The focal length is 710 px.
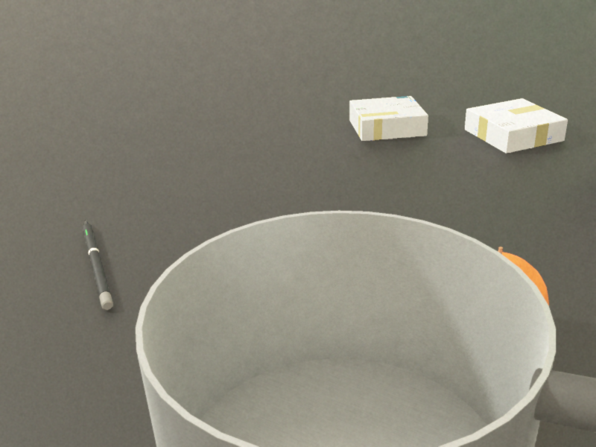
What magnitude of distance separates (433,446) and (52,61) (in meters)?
0.972

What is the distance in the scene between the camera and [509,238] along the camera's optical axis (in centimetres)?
62.7

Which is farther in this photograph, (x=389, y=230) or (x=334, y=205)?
(x=334, y=205)

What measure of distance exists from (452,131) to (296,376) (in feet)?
1.546

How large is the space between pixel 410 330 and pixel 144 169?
0.420 meters

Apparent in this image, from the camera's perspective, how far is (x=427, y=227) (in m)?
0.419

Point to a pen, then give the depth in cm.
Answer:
(97, 267), 58.6 cm

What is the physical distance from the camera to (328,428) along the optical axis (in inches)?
16.89

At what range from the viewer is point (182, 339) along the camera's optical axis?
40.4 centimetres

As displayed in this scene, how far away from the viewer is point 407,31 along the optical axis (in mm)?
1265

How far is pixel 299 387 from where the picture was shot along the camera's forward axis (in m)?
0.461

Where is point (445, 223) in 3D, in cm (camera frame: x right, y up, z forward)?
(13.5, 0.0, 65.3)

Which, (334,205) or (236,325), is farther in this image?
(334,205)

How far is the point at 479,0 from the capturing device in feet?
4.832

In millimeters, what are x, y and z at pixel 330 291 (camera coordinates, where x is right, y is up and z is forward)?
(21, -44, 460)

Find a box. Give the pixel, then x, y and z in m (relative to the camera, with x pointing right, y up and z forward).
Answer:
[515,125], at (0.241, 0.108, 0.787)

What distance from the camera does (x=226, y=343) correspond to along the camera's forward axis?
443mm

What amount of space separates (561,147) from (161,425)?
2.049ft

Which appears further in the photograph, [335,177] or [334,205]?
[335,177]
